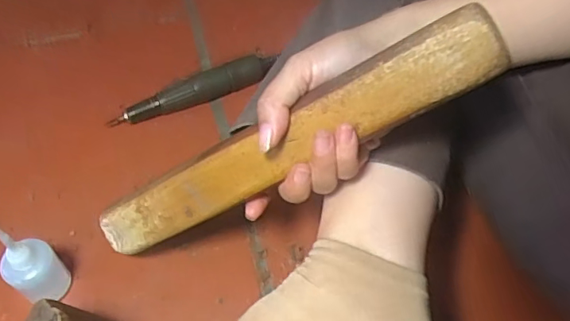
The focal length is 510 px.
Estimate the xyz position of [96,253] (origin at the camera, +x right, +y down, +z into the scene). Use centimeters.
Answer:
(-15.9, 7.8, 42.9)

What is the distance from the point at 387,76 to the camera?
0.274m

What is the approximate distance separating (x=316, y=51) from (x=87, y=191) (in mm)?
268

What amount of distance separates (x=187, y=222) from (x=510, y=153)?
0.789ft

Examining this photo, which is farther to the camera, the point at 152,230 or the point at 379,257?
the point at 152,230

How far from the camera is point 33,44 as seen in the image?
0.585m

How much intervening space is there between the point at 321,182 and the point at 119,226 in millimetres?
174

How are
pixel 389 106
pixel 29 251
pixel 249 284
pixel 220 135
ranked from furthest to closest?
pixel 220 135 → pixel 249 284 → pixel 29 251 → pixel 389 106

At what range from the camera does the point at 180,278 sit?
1.370ft

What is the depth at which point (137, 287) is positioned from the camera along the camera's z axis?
410mm

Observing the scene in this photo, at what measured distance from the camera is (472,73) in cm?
25.8

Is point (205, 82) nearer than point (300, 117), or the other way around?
point (300, 117)

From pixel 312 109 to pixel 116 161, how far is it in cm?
25.0

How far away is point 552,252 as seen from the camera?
13.53 inches

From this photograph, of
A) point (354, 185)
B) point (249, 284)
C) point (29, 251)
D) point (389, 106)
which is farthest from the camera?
point (249, 284)

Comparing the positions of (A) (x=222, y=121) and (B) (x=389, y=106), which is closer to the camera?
(B) (x=389, y=106)

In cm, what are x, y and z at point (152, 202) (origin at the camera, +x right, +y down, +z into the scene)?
(-9.6, 3.0, 36.8)

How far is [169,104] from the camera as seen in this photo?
51.1 centimetres

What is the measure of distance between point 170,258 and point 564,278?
293 millimetres

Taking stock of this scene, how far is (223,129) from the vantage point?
51.1 cm

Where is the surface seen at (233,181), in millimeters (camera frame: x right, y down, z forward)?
(-34, 14, 334)

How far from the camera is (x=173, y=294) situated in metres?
0.409

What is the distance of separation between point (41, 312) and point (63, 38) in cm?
38.4
